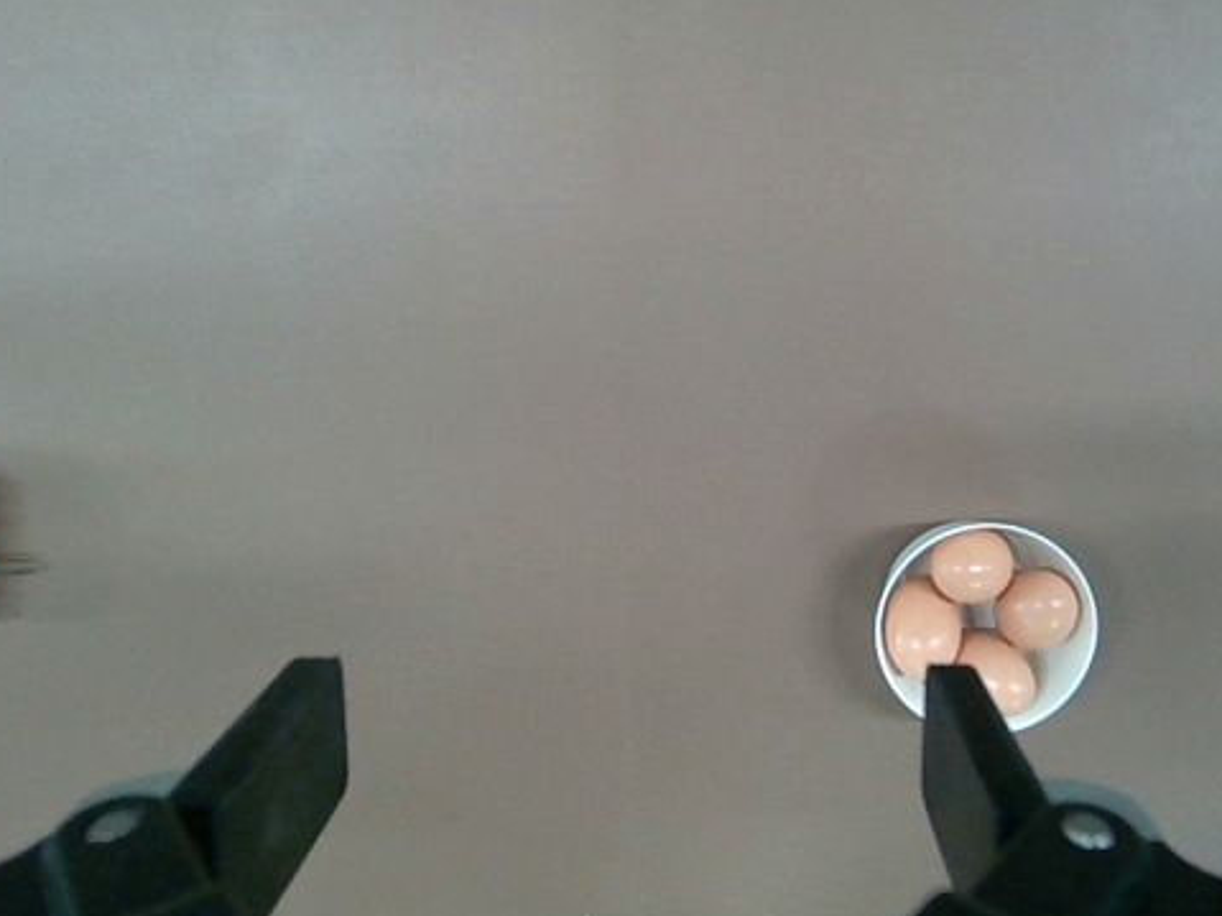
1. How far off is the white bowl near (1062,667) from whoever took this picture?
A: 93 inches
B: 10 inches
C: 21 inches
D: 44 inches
C
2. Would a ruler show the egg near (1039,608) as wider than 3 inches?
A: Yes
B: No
B
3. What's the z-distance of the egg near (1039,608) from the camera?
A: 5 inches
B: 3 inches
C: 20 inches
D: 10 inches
C
